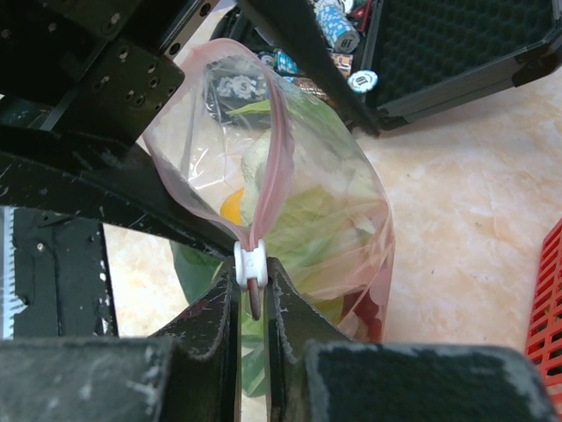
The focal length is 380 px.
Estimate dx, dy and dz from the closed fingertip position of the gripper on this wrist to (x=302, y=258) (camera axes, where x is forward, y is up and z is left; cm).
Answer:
(3.2, -0.1, -2.0)

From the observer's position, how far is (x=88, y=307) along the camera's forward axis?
0.441 meters

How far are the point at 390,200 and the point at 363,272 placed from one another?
303 millimetres

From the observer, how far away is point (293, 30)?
0.366 ft

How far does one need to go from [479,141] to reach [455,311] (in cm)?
23.9

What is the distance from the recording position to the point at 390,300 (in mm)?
422

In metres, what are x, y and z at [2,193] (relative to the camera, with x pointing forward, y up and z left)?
(0.106, 0.005, 0.081)

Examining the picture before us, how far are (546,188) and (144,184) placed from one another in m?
0.504

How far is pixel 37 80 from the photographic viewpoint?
0.121 meters

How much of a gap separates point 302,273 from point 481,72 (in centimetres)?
32.3

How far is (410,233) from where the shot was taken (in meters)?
0.459

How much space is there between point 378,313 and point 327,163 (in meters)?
0.093

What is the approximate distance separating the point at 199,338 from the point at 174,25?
124mm

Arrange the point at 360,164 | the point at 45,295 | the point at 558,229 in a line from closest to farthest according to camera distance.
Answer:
the point at 360,164 → the point at 558,229 → the point at 45,295

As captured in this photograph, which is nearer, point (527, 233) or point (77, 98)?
point (77, 98)

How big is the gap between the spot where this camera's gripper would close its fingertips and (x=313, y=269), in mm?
43

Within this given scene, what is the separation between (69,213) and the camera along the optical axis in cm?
12.1

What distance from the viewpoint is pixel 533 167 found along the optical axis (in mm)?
489

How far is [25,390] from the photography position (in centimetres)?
3.0

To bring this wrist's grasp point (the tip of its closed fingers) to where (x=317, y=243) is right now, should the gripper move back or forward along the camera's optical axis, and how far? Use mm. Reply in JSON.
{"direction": "forward", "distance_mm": 36}

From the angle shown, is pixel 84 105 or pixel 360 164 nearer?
pixel 84 105

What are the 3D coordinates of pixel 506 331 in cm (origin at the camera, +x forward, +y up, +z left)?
(39.8, -12.5, -23.3)

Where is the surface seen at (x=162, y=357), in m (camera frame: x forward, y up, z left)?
(0.032, -0.013, 0.010)

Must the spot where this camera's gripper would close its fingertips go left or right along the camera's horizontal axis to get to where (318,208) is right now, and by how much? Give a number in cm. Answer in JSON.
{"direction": "right", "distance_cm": 2.8}

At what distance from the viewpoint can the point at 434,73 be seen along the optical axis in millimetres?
455

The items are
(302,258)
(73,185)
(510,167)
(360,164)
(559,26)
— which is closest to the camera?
(73,185)

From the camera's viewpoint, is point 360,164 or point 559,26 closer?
point 360,164
